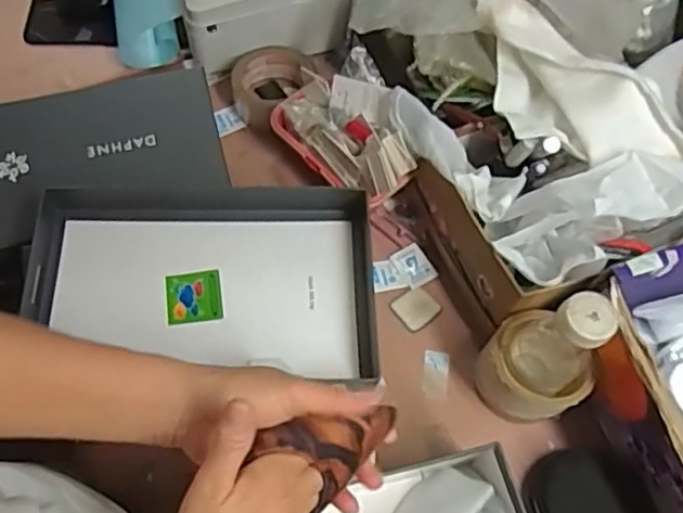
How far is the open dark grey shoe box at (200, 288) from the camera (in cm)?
63.8
